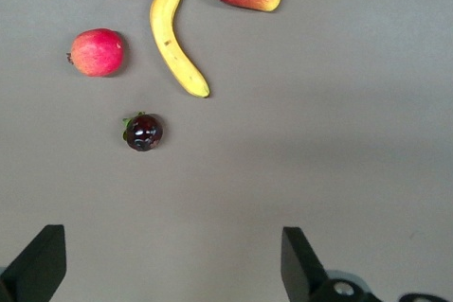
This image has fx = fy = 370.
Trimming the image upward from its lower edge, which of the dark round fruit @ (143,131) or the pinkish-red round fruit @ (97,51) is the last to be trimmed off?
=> the pinkish-red round fruit
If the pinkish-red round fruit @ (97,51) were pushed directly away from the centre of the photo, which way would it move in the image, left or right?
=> left
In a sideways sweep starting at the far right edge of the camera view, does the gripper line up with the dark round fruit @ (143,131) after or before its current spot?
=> after
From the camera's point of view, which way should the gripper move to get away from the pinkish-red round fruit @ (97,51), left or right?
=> right
